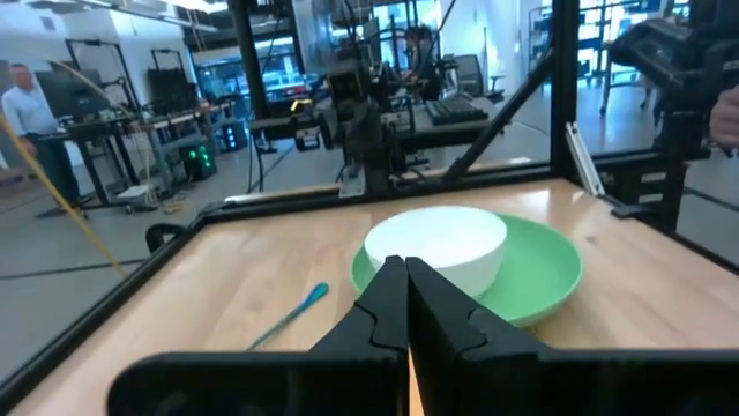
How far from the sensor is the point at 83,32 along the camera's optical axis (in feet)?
13.502

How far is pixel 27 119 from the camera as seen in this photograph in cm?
349.2

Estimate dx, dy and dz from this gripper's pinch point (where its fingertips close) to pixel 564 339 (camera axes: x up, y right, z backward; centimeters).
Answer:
(-9.6, 16.3, -22.5)

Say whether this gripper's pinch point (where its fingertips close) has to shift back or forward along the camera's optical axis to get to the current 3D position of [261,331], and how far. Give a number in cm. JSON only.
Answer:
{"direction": "forward", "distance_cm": 29.8}

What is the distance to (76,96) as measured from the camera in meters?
3.692

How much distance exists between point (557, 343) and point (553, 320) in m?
0.032

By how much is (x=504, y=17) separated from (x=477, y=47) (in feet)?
1.164

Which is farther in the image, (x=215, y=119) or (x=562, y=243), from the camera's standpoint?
(x=215, y=119)

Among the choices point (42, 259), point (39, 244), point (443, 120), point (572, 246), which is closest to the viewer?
point (572, 246)

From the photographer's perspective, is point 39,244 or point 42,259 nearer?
point 42,259

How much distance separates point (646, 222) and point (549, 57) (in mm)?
340

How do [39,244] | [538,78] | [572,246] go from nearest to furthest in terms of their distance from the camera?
[572,246]
[538,78]
[39,244]

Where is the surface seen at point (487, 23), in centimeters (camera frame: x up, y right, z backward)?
(181.2, 111.1, -357.9)

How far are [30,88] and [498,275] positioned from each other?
475.3 centimetres

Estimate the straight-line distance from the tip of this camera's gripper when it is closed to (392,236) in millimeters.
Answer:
352

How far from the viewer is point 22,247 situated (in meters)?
3.338

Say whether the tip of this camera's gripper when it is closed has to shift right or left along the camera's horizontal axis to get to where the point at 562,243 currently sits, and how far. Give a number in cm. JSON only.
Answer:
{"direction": "right", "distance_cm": 20.5}

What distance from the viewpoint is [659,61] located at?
74.2 centimetres

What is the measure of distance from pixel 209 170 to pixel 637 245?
4977 millimetres

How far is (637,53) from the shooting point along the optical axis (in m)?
0.799

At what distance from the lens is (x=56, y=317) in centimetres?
212.9

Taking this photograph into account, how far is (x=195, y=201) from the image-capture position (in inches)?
156.87

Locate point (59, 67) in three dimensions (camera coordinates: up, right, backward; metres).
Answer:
(1.414, -3.069, -3.626)

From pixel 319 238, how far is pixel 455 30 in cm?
359.2

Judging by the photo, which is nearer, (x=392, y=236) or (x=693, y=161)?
(x=392, y=236)

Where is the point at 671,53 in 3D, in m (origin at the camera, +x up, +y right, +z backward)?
(0.302, 0.571, -0.706)

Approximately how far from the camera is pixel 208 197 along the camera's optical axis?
13.508 ft
